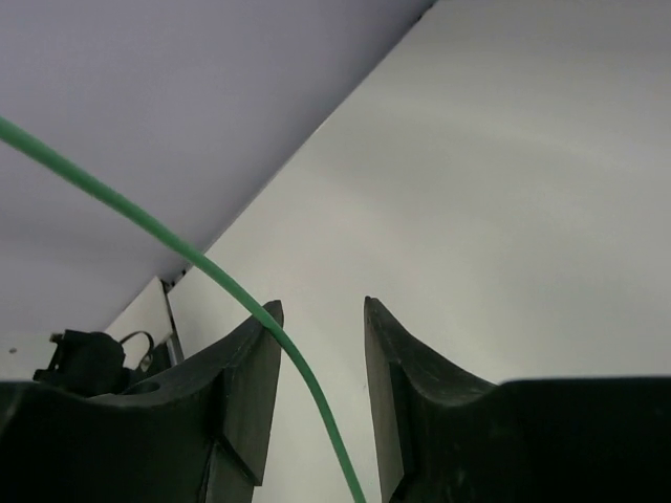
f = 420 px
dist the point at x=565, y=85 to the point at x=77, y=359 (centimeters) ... 60.0
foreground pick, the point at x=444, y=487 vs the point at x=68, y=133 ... point at x=444, y=487
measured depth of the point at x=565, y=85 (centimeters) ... 42.3
